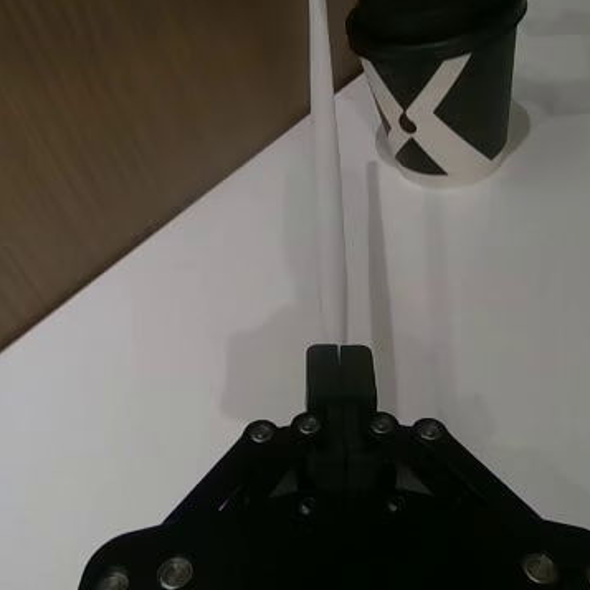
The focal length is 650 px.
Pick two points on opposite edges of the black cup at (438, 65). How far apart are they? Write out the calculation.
Physical span ≈ 8.0 cm
Opposite edges: (357, 53), (511, 76)
Span in pixels = √((511 - 357)² + (76 - 53)²) = 156 px
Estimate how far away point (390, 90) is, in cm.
32.9
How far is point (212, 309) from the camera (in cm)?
34.1
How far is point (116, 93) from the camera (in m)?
0.36
